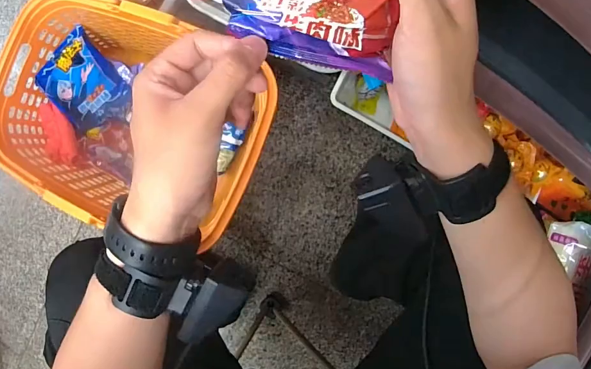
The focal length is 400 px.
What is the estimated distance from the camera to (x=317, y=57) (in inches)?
8.87

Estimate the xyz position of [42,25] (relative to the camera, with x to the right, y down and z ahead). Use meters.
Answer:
(-0.407, -0.259, 0.510)

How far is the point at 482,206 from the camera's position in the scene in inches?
8.84

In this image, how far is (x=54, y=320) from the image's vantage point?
1.051 feet

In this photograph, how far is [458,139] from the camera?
207 millimetres

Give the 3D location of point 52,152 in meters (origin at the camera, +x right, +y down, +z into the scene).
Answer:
(-0.419, -0.049, 0.590)

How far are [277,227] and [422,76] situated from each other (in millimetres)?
626

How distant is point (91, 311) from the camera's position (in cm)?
24.2

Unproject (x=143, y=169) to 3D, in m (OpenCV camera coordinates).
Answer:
(-0.087, -0.008, 0.216)

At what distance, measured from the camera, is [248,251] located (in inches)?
31.25

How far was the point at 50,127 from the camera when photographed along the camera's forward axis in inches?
23.73

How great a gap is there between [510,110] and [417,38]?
35.3 centimetres

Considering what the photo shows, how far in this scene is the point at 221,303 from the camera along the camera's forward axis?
0.858 ft

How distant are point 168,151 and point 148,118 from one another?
0.027 m

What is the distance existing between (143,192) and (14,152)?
474mm

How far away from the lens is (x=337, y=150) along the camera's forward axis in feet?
2.574

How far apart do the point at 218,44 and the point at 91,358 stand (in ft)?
0.781
